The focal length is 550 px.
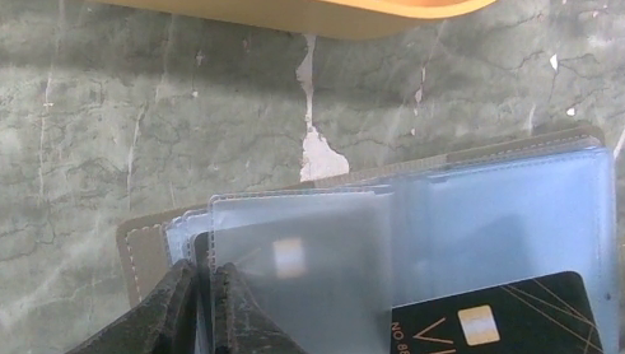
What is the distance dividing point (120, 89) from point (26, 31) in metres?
0.03

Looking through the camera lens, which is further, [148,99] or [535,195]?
[535,195]

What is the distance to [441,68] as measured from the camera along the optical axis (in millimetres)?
177

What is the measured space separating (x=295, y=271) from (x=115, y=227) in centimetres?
5.2

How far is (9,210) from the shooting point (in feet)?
0.44

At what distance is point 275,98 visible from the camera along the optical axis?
15.8 cm

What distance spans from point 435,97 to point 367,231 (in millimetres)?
48

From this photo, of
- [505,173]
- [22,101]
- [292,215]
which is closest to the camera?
[22,101]

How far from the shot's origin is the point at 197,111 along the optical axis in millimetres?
150

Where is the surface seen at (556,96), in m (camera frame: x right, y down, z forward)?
(0.078, -0.026, 0.194)

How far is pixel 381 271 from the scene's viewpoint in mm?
165

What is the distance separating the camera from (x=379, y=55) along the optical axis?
169 mm

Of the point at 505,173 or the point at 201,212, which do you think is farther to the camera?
the point at 505,173

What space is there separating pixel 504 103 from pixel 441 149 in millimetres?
26

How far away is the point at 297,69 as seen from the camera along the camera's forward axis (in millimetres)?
160

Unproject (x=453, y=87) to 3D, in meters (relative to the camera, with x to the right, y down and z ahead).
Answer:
(0.043, -0.027, 0.179)

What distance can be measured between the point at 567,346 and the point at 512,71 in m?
0.09

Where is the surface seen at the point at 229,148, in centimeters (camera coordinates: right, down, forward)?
(-2.4, -0.8, 15.5)

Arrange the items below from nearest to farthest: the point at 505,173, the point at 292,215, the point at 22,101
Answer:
1. the point at 22,101
2. the point at 292,215
3. the point at 505,173

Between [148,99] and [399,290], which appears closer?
[148,99]

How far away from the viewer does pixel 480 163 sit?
177 millimetres

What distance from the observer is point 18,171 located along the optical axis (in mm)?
134

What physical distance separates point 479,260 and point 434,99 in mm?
51
